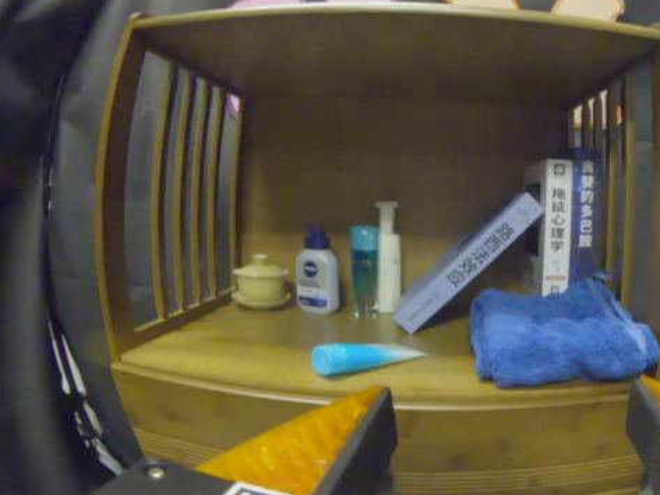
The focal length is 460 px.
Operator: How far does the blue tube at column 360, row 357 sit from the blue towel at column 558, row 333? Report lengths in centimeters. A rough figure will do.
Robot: 19 centimeters
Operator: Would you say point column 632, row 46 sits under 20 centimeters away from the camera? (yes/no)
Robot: No
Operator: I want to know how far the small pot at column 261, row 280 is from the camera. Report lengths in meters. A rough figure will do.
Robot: 0.66 meters
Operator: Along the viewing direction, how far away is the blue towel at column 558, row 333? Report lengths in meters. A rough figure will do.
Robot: 0.36 meters
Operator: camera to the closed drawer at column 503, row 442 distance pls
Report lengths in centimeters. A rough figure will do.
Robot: 36 centimeters
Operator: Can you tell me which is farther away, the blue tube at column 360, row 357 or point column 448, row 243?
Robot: Point column 448, row 243
